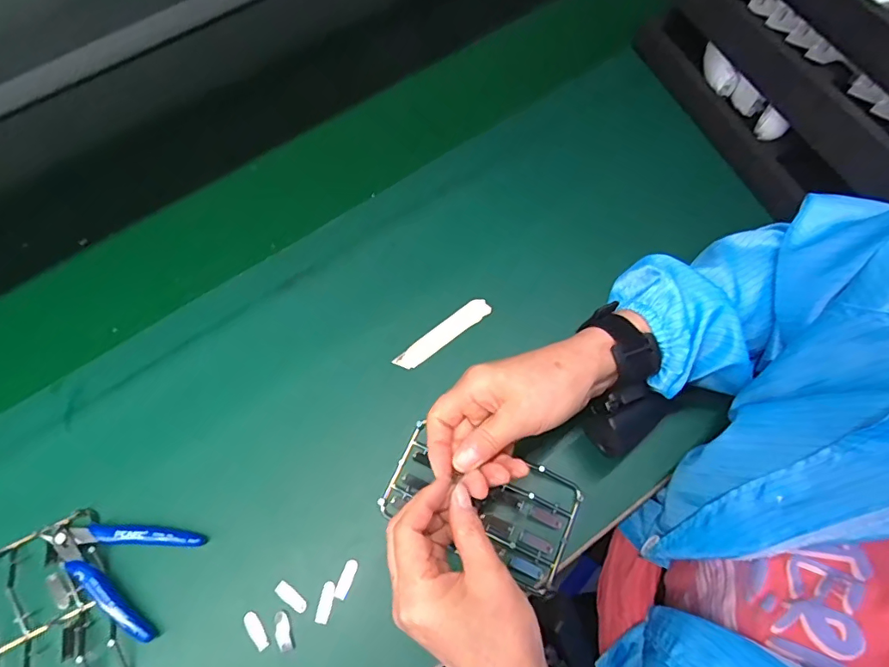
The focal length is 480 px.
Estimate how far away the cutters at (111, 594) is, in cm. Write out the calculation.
Endpoints: (41, 538), (207, 538)
True size ≈ 13.2 cm
Apparent size = 207 - 41 = 166 px
Depth = focal length * true size / apparent size = 480 * 13.2 / 166 = 38.2 cm
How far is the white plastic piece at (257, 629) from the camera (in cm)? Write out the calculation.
Endpoints: (247, 612), (264, 650)
True size ≈ 3.2 cm
Apparent size = sqrt((264 - 247)^2 + (650 - 612)^2) = 42 px
Depth = focal length * true size / apparent size = 480 * 3.2 / 42 = 36.6 cm
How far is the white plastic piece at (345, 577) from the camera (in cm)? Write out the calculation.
Endpoints: (355, 559), (337, 599)
True size ≈ 3.4 cm
Apparent size = sqrt((355 - 337)^2 + (599 - 559)^2) = 44 px
Depth = focal length * true size / apparent size = 480 * 3.4 / 44 = 37.1 cm
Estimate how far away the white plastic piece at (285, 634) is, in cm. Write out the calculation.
Endpoints: (280, 611), (286, 652)
True size ≈ 3.1 cm
Apparent size = sqrt((286 - 280)^2 + (652 - 611)^2) = 41 px
Depth = focal length * true size / apparent size = 480 * 3.1 / 41 = 36.3 cm
